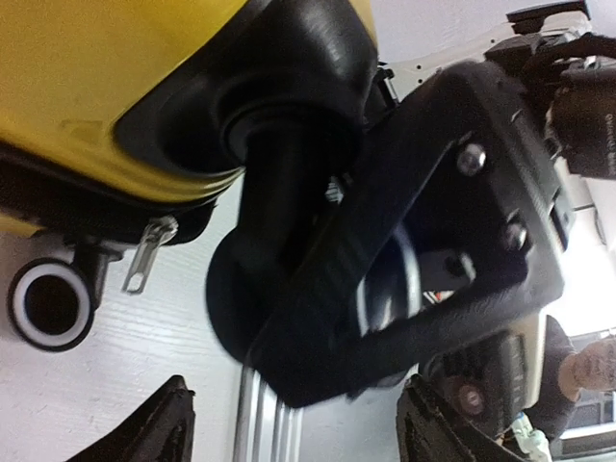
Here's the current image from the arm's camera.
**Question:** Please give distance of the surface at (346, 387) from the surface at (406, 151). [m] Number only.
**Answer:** 0.049

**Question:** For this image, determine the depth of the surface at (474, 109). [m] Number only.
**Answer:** 0.066

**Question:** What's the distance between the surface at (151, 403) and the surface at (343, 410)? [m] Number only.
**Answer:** 0.438

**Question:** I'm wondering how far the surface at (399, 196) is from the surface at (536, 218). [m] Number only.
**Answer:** 0.038

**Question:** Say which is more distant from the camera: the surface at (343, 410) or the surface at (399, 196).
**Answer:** surface at (343, 410)

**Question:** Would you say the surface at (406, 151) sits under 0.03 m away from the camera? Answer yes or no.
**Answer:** No.

